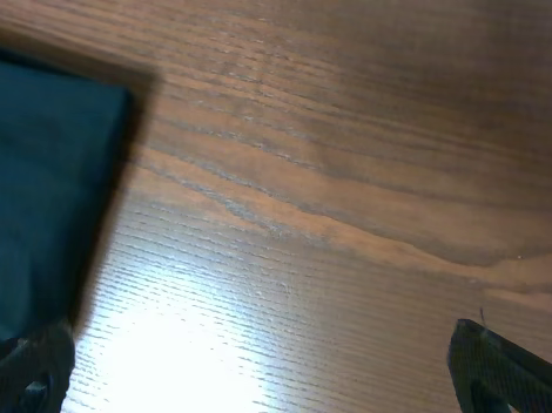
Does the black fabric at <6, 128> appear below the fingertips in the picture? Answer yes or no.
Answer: No.
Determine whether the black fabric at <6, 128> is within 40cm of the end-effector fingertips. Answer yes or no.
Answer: Yes.
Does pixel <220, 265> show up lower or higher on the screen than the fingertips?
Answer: Higher.
